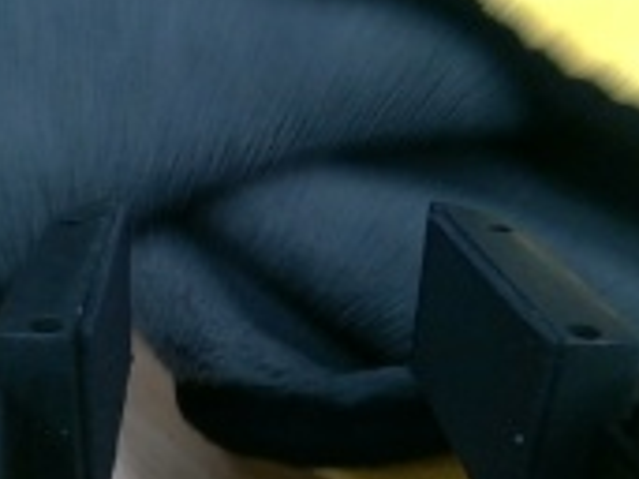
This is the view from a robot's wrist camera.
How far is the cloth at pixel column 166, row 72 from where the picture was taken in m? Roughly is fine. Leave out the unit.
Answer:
0.17
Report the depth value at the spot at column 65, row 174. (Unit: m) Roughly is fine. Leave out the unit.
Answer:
0.15
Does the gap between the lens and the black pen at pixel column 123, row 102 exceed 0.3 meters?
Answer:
not visible
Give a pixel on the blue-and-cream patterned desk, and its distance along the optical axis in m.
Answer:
not visible
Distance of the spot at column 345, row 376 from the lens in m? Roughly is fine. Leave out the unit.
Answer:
0.12
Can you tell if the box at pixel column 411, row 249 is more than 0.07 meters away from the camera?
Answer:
not in this picture
